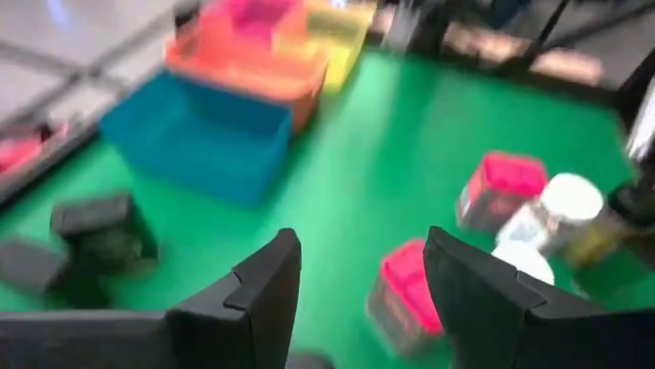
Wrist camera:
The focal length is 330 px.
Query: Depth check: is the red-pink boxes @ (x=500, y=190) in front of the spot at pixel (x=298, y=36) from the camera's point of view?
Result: Yes
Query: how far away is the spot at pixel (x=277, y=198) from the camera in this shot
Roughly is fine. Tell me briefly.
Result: 0.40 meters, roughly.
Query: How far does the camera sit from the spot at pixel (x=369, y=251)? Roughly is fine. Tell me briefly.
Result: Approximately 0.36 meters.
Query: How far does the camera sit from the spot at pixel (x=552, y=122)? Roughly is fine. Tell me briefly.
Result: It's 0.56 meters away.
